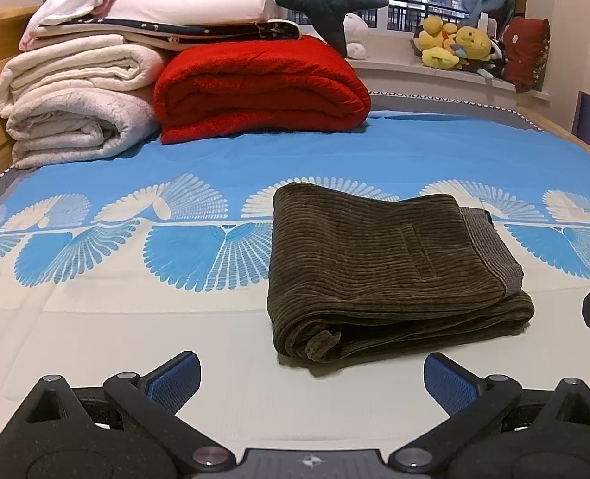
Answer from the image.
**Question:** Can you tell if point x=423, y=92 is more than 70 inches away from the camera? True or false?
**Answer:** False.

**Question:** Give the depth of point x=68, y=315 relative to the camera. A rough figure will do.
**Answer:** 15 inches.

**Question:** the depth at point x=376, y=166? A rough figure will do.
**Answer:** 29 inches.

